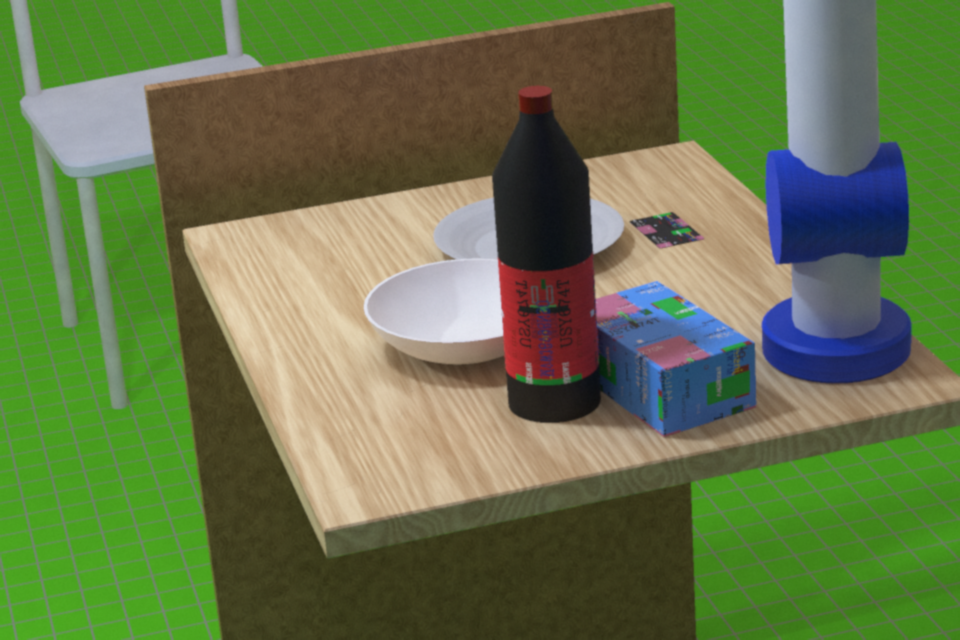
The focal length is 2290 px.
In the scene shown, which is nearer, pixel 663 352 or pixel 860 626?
pixel 663 352

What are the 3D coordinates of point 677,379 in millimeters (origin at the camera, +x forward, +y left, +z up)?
(2071, -179, -54)

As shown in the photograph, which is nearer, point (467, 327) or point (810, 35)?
point (810, 35)

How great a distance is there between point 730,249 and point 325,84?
21.35 inches

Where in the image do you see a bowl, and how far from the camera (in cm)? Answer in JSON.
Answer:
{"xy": [441, 311], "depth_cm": 234.4}

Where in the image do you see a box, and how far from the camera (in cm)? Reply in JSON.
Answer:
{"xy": [672, 360], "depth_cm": 207.7}

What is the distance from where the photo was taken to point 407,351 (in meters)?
2.224

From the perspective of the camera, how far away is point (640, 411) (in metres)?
2.116

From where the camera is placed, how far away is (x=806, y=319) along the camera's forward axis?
2.176 m

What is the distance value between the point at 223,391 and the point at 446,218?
1.431ft

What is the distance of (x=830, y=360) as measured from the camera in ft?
7.046

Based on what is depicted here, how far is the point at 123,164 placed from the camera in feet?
12.500

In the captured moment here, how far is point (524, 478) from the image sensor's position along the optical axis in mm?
2038

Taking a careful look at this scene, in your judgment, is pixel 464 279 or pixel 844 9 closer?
pixel 844 9

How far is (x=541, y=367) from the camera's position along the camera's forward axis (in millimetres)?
2105

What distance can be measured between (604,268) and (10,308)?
222.3 cm

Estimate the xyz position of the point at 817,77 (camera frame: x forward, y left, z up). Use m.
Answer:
(2.085, -0.308, 0.221)

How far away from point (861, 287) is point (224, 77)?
0.860 m

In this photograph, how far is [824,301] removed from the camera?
2.156 m
